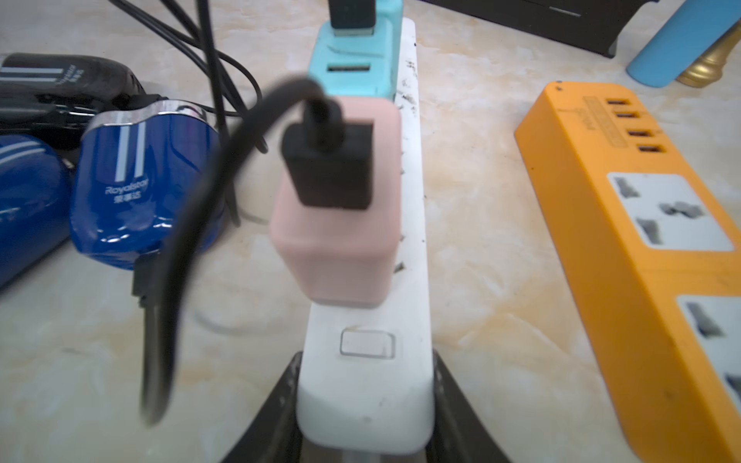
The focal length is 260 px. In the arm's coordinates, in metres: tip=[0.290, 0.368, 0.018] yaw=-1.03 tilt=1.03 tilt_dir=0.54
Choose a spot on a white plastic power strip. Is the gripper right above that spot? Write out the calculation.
White plastic power strip: pixel (367, 361)
Where the gripper would land: (363, 369)
Offset right in the picture ≈ 0.001 m
Offset up in the picture ≈ 0.000 m
Picture right, in the arm's axes = (cos(yaw), sin(yaw)) = (cos(-1.03), sin(-1.03)) = (0.515, -0.857)
Picture up, in the arm's axes = (-sin(yaw), cos(yaw)) = (0.857, 0.515)
Move = offset right × picture right + offset up × picture up = 0.001 × (0.515, -0.857) + 0.000 × (0.857, 0.515) = (0.001, -0.001) m
New position = tip + move = (0.290, 0.368) + (0.001, -0.001) = (0.291, 0.367) m
Length of the move = √(0.001² + (-0.001)²) = 0.001 m
Lined up (within 0.02 m)? 0.001 < 0.02, so yes
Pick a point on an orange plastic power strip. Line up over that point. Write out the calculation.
Orange plastic power strip: pixel (641, 247)
Where the gripper would land: (363, 369)
Offset right in the picture ≈ 0.102 m
Offset up in the picture ≈ 0.036 m
Picture right, in the arm's axes = (cos(yaw), sin(yaw)) = (cos(-1.03), sin(-1.03)) = (0.515, -0.857)
Picture up, in the arm's axes = (-sin(yaw), cos(yaw)) = (0.857, 0.515)
Move = offset right × picture right + offset up × picture up = 0.102 × (0.515, -0.857) + 0.036 × (0.857, 0.515) = (0.083, -0.069) m
New position = tip + move = (0.290, 0.368) + (0.083, -0.069) = (0.373, 0.299) m
Length of the move = √(0.083² + (-0.069)²) = 0.108 m
Already lined up (within 0.02 m)? 0.108 ≥ 0.02, so no
